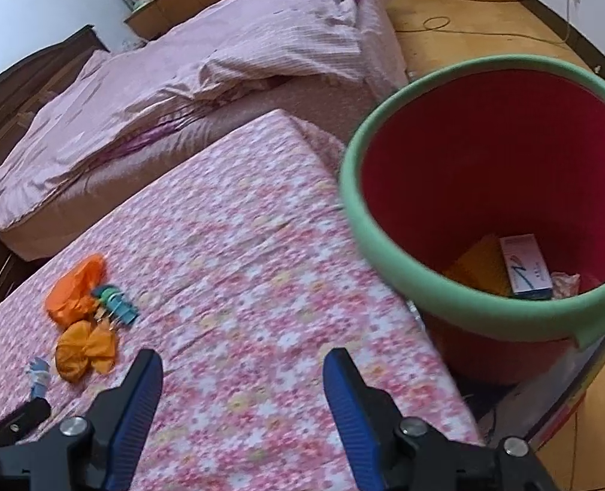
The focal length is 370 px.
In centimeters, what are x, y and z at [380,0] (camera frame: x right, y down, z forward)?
(40.0, -110.1, 137.0)

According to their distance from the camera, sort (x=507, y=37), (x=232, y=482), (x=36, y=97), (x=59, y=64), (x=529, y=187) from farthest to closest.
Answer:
(x=59, y=64) → (x=36, y=97) → (x=507, y=37) → (x=529, y=187) → (x=232, y=482)

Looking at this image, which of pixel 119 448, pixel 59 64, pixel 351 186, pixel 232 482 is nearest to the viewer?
pixel 119 448

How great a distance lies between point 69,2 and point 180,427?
3.51 m

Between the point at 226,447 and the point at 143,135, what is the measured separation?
91.2cm

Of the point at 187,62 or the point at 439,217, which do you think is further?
the point at 187,62

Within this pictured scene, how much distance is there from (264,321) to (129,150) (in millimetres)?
891

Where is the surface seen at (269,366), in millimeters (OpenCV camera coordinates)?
(-18, 71, 206)

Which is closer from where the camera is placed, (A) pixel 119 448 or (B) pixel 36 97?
(A) pixel 119 448

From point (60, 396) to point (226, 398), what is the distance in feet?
0.61

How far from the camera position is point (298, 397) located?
18.8cm

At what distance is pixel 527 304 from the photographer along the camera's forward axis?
0.514 feet

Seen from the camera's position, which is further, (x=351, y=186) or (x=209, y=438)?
(x=351, y=186)

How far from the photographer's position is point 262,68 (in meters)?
0.67

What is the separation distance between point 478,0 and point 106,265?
245.2cm

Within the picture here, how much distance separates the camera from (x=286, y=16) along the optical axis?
0.70 metres

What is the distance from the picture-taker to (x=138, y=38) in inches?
114.29

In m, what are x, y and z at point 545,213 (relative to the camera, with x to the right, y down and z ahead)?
(0.280, -0.039, 0.351)

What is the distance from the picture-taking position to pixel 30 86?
1858mm

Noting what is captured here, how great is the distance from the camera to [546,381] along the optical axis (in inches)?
12.64

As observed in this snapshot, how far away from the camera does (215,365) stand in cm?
22.2

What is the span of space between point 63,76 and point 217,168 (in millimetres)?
2609

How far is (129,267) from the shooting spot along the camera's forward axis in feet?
1.12
